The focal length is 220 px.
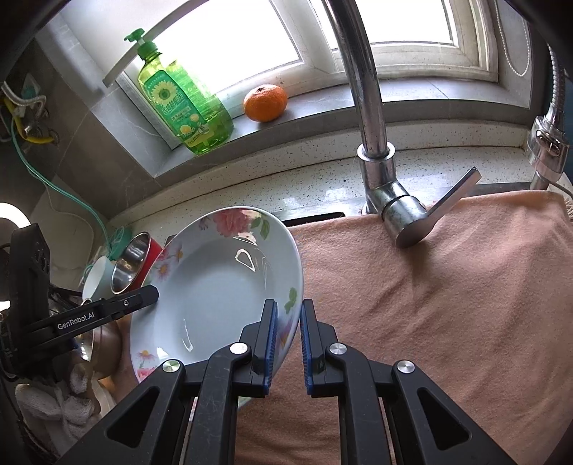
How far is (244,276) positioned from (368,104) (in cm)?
16.6

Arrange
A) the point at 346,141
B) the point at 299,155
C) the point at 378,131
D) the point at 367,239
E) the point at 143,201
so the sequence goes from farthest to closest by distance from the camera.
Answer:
the point at 143,201 > the point at 299,155 > the point at 346,141 > the point at 367,239 > the point at 378,131

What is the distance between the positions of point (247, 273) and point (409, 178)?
256mm

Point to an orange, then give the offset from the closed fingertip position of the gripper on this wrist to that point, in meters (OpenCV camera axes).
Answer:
[266, 103], offset (-0.034, -0.259, 0.155)

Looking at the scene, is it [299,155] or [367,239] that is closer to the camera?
[367,239]

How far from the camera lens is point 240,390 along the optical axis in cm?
6.4

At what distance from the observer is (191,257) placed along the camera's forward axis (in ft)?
0.660

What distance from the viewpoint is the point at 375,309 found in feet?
0.572

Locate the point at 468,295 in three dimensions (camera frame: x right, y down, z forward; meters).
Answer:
(0.156, 0.040, 0.140)

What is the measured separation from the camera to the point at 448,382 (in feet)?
0.384

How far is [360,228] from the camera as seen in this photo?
0.219m

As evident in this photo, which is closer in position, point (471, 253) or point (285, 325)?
point (285, 325)

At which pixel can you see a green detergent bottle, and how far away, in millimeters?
(186, 104), 267 millimeters

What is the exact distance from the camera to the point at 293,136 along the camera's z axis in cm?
32.2

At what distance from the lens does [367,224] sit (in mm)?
217

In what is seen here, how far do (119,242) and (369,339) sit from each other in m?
0.613

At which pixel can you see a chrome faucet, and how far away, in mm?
(372, 143), 162 mm

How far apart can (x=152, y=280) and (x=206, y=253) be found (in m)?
0.068

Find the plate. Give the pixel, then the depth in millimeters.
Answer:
(215, 290), 181 millimeters

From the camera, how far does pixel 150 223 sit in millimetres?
490

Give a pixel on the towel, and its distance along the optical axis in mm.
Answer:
[430, 304], 155 mm

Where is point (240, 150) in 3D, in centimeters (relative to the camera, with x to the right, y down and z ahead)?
(-8.2, -17.2, 35.3)
